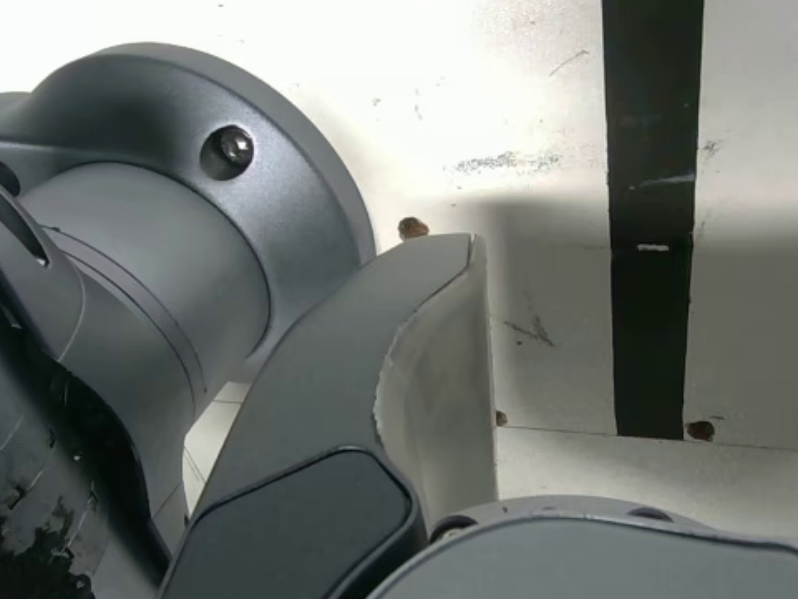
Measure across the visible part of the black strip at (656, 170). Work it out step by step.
Actual size ≈ 2.0 cm
Endpoints: (608, 170), (695, 170)
Apparent size = 695 − 608 = 87 px
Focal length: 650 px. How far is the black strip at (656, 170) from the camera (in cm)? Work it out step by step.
Distance from the camera = focal length × actual size / apparent size = 650 × 2.0 / 87 = 14.9 cm
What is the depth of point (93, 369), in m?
0.117
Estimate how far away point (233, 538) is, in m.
0.067
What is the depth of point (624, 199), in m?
0.156
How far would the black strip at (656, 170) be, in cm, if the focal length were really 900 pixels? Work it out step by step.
Distance from the camera = focal length × actual size / apparent size = 900 × 2.0 / 87 = 20.7 cm
